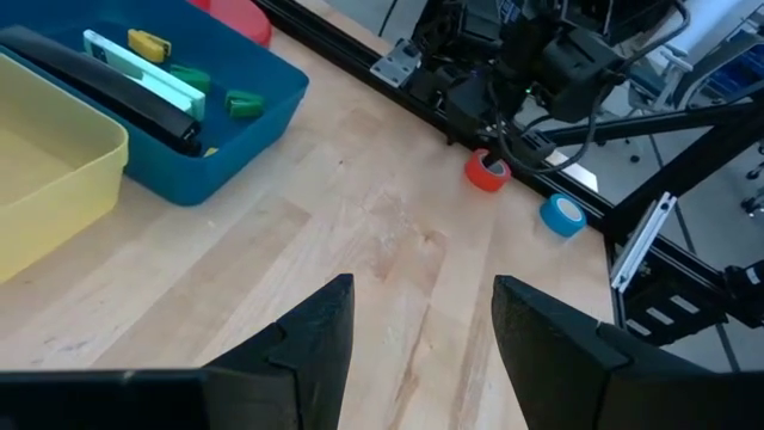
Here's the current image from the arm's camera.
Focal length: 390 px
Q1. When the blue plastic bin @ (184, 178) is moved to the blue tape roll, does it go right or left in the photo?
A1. right

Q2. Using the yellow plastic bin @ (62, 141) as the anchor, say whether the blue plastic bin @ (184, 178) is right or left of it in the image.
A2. right

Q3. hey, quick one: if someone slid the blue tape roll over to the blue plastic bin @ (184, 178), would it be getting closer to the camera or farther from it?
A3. closer

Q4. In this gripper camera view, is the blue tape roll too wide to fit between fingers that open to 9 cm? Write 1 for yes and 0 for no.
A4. 0

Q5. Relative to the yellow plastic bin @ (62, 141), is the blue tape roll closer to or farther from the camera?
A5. farther

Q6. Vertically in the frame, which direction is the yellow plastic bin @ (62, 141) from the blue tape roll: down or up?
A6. up

